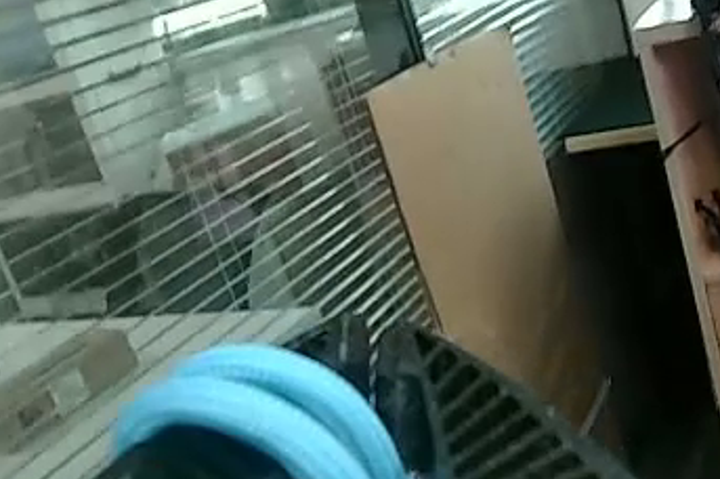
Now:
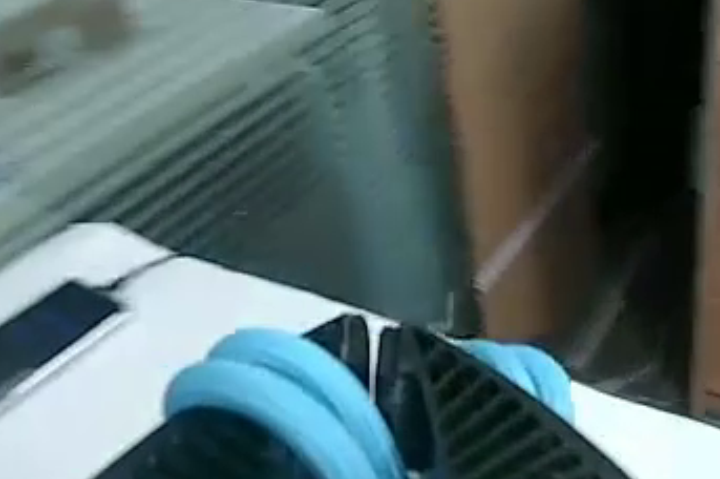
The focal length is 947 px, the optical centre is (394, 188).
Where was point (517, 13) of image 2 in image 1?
[504, 270]
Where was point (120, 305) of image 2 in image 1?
out of view
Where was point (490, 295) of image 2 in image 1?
out of view
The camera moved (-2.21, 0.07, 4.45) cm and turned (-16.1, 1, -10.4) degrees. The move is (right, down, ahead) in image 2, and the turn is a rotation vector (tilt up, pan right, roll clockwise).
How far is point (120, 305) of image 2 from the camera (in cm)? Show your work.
Same point in image 1: out of view, so can't triangulate
Estimated depth ≈ 66.6 cm
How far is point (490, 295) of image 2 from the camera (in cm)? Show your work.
Same point in image 1: out of view, so can't triangulate
Estimated depth ≈ 139.2 cm
